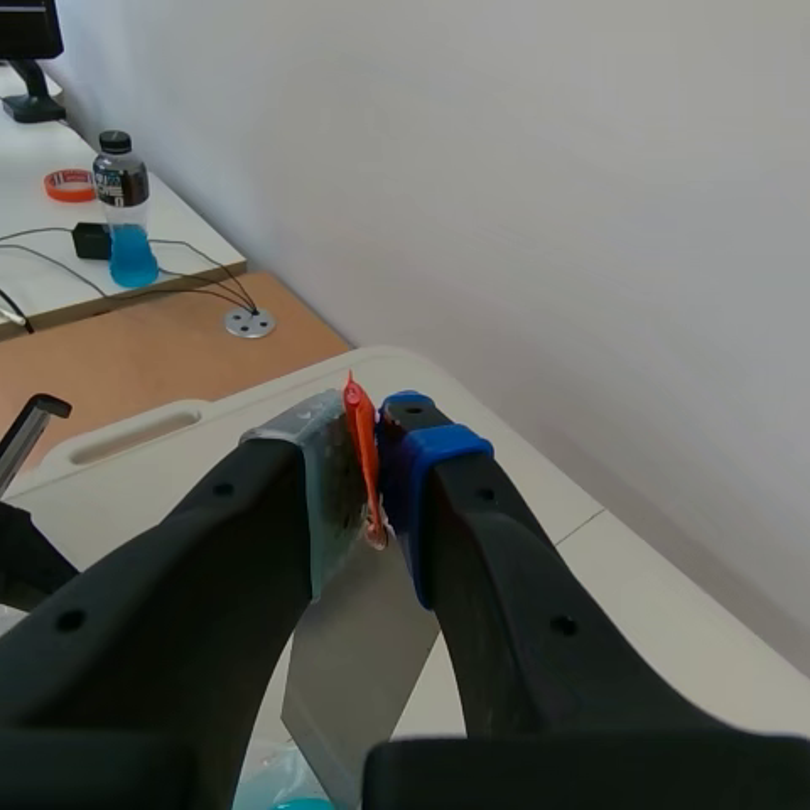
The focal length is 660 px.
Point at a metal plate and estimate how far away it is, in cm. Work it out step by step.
Location: (243, 324)
Edges: (224, 321), (275, 325)
Size in pixels = √((275 - 224)² + (325 - 321)²) = 51 px
Physical size ≈ 7.4 cm
Distance from the camera = focal length · physical size / size in pixels = 660 · 7.4 / 51 = 95.8 cm
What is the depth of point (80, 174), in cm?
117.6
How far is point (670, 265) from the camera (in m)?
0.566
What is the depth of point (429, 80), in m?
0.690
